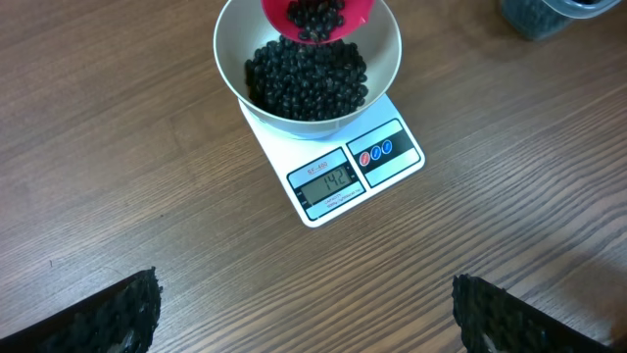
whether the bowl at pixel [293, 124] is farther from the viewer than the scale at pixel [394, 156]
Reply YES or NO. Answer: NO
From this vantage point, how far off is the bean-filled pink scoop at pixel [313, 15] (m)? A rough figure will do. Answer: 0.25m
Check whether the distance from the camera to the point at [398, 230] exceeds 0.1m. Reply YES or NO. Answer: YES
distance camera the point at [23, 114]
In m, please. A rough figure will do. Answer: 0.36m
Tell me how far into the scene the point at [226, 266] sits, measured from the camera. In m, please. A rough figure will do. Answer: 0.32m
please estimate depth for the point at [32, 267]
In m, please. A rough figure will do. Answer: 0.31m
